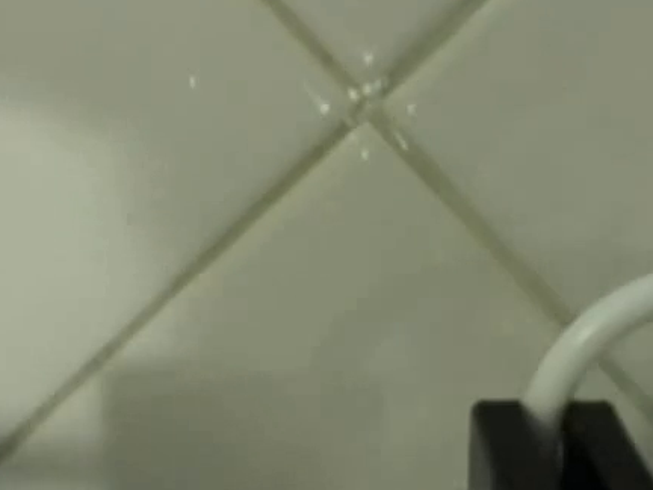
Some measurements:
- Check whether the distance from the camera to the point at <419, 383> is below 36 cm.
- Yes.
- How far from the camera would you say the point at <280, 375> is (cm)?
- 20 cm.
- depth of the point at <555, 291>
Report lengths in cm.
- 19 cm.
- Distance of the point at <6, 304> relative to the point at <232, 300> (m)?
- 0.04 m.
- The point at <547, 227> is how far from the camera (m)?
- 0.19 m.
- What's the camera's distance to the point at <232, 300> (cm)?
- 20 cm.
